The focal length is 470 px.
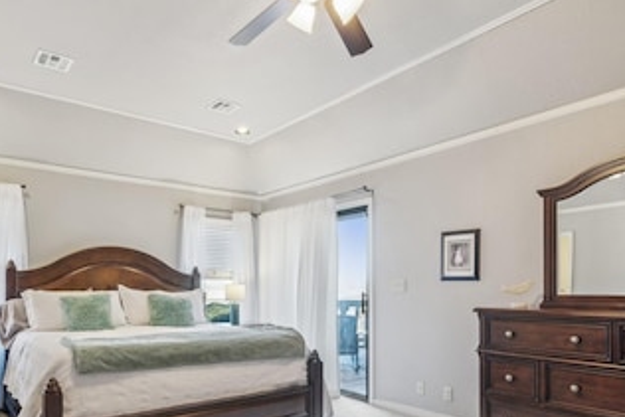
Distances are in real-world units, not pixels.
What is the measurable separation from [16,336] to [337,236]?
11.1 ft

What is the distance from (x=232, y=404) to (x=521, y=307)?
215cm

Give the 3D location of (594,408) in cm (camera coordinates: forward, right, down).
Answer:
(284, 164, 120)

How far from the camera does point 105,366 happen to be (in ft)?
8.52

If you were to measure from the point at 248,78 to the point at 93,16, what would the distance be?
1276 millimetres

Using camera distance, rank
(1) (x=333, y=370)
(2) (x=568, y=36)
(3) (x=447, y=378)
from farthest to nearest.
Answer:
(1) (x=333, y=370), (3) (x=447, y=378), (2) (x=568, y=36)

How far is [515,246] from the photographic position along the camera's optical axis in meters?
3.89

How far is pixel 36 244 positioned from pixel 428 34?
4.14 metres

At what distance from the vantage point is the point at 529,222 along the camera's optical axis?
386cm

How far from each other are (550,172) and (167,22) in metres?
2.91

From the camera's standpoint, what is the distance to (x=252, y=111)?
15.4ft

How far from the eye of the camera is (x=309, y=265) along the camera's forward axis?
18.0 ft

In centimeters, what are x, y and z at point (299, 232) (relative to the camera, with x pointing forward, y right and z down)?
(568, -19, 32)

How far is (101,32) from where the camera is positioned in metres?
3.19

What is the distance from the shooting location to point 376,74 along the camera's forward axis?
13.0 feet

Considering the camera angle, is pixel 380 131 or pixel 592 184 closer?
pixel 592 184

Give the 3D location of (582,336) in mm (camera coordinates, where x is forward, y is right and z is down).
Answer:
(2969, 1606, 805)

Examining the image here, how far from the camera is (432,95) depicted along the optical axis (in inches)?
159

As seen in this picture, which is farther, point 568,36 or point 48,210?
point 48,210

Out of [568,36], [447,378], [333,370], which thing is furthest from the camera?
[333,370]

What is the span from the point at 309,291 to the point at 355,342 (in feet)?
5.10

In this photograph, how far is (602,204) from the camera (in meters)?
3.43

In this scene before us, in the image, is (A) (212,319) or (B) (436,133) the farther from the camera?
(A) (212,319)
